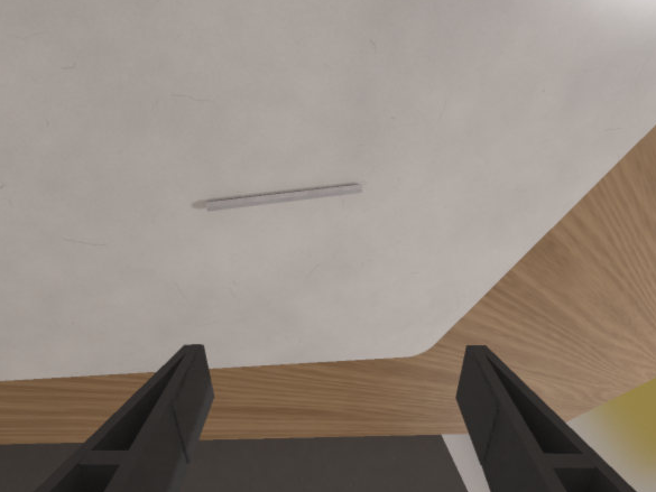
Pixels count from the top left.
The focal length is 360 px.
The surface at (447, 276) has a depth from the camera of 23.2cm.
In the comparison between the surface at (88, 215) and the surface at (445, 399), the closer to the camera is the surface at (88, 215).
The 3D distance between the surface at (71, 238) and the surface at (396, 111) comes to 13.2cm.
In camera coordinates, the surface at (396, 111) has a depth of 13.7cm.
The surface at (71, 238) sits 13.5cm from the camera.
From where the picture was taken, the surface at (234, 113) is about 12.0cm away.
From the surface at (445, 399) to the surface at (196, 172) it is 41.0cm.
